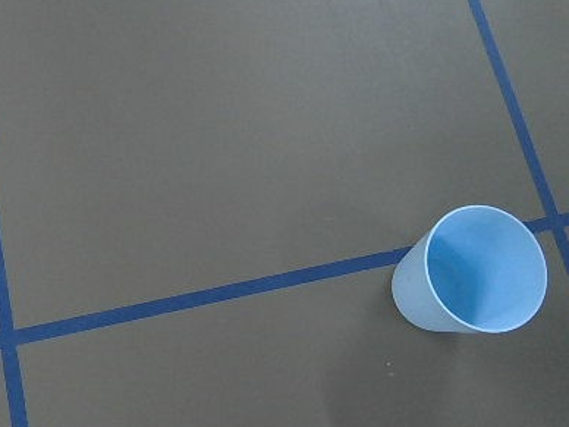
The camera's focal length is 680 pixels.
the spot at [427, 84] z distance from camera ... 0.547 m
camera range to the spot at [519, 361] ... 0.503 m
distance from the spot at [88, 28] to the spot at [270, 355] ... 0.276 m
